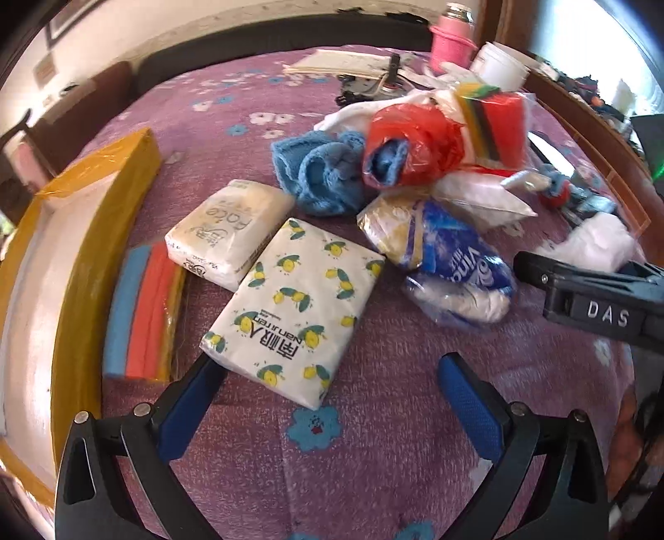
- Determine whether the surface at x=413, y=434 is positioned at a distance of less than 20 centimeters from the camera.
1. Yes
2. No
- 1.
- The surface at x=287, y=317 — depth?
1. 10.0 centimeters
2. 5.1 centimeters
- 1.
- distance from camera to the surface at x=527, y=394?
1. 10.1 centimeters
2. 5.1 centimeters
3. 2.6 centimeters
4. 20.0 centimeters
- 1.
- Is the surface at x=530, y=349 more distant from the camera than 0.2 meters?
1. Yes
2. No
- 2.
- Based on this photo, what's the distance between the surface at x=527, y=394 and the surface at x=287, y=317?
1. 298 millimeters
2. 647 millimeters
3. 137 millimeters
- 3.
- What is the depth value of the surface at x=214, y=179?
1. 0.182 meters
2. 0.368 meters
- 1.
